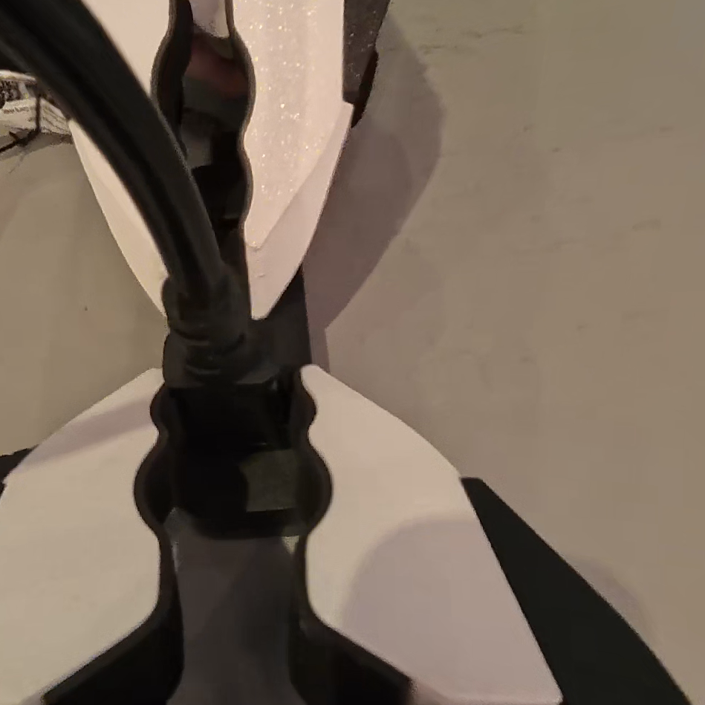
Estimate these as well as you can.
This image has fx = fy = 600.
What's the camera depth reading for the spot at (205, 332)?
10.4 cm
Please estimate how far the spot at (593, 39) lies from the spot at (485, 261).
11.1 cm
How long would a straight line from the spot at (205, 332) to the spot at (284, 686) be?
8.9 cm
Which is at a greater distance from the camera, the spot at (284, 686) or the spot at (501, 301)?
the spot at (501, 301)
